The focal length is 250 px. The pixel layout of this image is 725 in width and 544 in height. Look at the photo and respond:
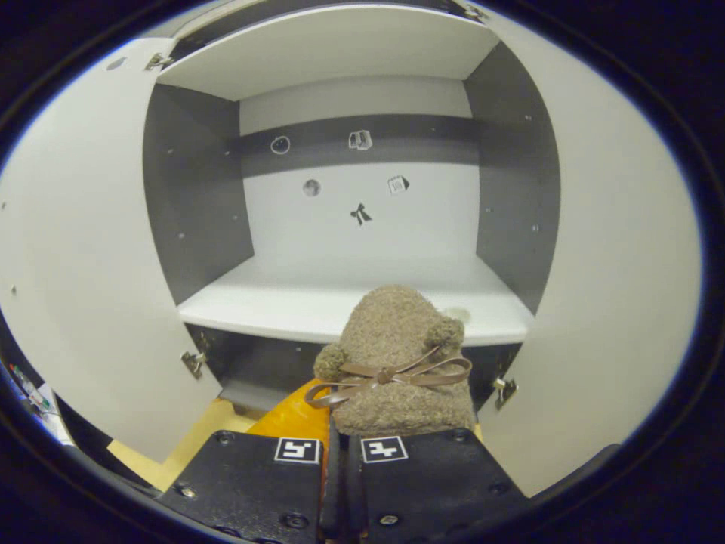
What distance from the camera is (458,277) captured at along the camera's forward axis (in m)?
0.38

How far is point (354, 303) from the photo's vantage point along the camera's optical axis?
30.4 centimetres

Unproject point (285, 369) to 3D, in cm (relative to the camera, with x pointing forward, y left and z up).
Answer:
(41.2, 14.4, -21.4)

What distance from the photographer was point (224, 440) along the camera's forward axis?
0.184 feet

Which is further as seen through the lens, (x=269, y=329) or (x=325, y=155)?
(x=325, y=155)

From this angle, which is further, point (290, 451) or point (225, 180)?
point (225, 180)

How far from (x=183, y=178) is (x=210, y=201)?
8.2cm

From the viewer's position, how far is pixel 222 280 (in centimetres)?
38.2

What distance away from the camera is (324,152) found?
0.43 meters

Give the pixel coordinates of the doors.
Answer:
(81, 250)

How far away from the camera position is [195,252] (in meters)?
0.33

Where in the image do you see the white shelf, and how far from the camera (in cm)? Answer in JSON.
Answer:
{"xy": [306, 302], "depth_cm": 30.8}

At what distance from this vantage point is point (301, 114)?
390 mm

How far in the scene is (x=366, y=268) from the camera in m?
0.43

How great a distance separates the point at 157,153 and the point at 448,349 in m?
0.42

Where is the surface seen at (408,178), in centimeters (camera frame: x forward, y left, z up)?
(43.5, -9.2, 20.6)

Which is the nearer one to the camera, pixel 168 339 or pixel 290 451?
pixel 290 451

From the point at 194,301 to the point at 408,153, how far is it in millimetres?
482

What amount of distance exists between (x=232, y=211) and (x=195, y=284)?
7.65 inches
